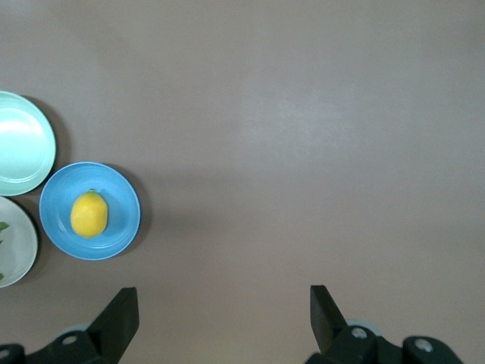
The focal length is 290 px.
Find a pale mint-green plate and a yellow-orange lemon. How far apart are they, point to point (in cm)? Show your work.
Pale mint-green plate: pixel (23, 144), depth: about 57.4 cm
Yellow-orange lemon: pixel (89, 214), depth: about 53.6 cm
Offset across the image: about 20.3 cm
Depth offset = 57.4 - 53.6 = 3.8 cm
Straight-line distance = sqrt(offset across the image^2 + depth offset^2) = sqrt(20.3^2 + 3.8^2) = 20.7 cm
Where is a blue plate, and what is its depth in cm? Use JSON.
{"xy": [123, 199], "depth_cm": 58.5}
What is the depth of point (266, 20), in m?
0.552
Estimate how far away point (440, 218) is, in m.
0.600
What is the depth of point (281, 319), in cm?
63.0
